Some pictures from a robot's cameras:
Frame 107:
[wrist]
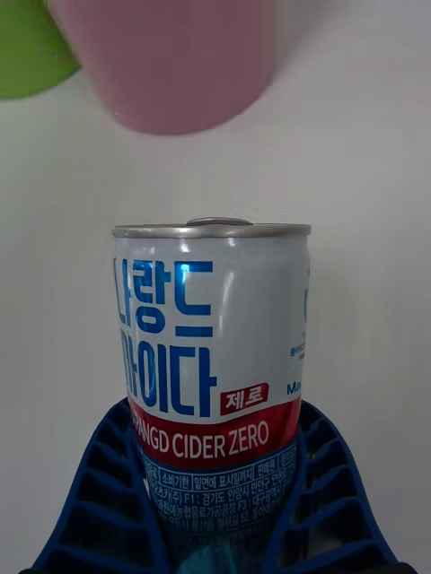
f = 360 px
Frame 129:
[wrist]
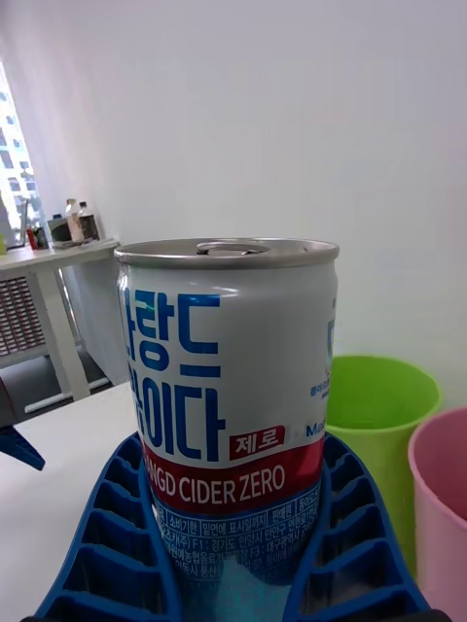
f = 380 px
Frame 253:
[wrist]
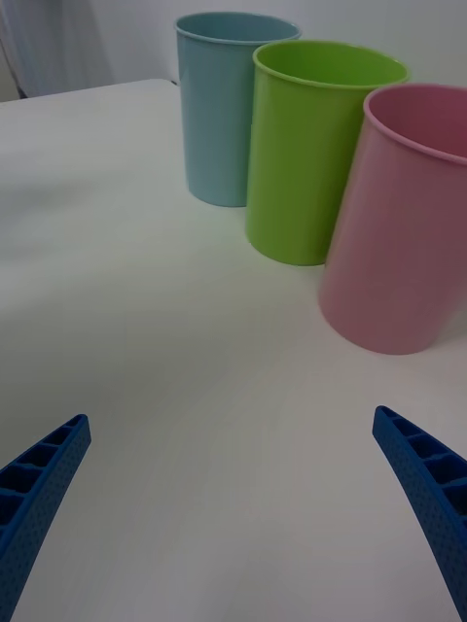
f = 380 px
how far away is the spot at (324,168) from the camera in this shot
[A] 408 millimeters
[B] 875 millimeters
[A] 408 millimeters
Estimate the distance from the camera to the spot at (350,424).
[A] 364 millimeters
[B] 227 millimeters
[A] 364 millimeters
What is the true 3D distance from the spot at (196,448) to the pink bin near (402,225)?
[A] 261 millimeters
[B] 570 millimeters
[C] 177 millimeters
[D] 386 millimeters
[A] 261 millimeters
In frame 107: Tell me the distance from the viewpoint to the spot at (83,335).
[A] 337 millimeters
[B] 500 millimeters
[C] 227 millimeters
[C] 227 millimeters
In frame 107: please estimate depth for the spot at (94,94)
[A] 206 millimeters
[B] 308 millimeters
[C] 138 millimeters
[B] 308 millimeters
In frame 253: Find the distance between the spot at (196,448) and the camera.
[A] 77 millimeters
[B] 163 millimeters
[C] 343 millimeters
[C] 343 millimeters
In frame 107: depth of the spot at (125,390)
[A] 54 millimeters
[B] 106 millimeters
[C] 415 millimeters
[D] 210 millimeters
[D] 210 millimeters
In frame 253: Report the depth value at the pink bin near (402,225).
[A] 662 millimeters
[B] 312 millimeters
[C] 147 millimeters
[B] 312 millimeters
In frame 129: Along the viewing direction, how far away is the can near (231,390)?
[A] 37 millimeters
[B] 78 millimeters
[B] 78 millimeters
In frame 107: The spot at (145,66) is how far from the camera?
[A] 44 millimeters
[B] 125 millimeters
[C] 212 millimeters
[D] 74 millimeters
[C] 212 millimeters
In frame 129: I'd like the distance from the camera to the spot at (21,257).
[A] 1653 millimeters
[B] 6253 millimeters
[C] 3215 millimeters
[A] 1653 millimeters
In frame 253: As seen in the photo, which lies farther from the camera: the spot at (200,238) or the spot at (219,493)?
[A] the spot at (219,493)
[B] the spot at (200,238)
[B] the spot at (200,238)
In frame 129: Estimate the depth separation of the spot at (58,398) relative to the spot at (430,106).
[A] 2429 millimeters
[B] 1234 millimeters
[A] 2429 millimeters
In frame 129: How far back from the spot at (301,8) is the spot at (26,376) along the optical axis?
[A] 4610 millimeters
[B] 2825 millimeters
[B] 2825 millimeters
